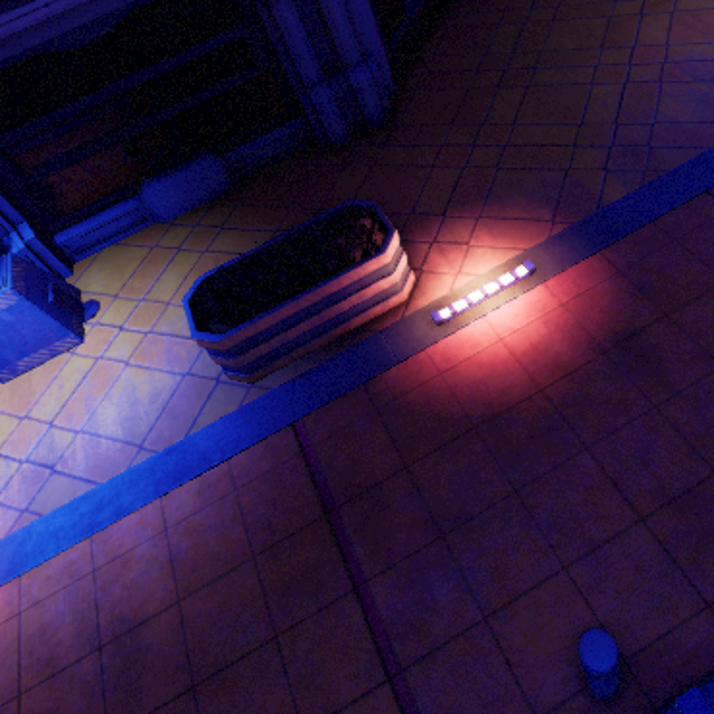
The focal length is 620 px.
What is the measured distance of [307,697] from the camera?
4.85m

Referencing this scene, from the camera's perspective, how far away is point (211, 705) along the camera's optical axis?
200 inches

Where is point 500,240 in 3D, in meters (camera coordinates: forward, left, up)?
(6.71, -1.64, 1.33)

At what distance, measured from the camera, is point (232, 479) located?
616 cm

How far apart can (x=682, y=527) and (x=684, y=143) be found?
453 centimetres

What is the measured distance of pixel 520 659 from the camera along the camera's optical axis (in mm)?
4466

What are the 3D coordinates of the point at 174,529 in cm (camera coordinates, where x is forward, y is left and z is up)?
(607, 161, -153)

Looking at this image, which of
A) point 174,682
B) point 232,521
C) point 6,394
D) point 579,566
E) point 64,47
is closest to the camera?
point 579,566

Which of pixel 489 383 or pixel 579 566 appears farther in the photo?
pixel 489 383

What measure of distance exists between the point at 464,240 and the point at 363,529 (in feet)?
11.0

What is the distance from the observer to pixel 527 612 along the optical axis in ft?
15.1

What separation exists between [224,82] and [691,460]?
715 cm

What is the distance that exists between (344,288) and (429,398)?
1.38 meters

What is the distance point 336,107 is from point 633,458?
6.06m

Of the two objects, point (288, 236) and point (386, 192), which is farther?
point (386, 192)

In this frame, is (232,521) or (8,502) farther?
(8,502)

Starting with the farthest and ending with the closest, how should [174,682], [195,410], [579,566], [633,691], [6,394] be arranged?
[6,394]
[195,410]
[174,682]
[579,566]
[633,691]

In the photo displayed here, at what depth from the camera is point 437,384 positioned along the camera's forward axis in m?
5.95

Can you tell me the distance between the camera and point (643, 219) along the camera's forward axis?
618 cm

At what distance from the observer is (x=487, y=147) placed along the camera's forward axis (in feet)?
25.2

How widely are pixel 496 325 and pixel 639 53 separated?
4.93 metres

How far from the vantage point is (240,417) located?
6.52 meters

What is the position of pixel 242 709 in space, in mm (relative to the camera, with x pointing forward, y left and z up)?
(4981, 799, -2563)
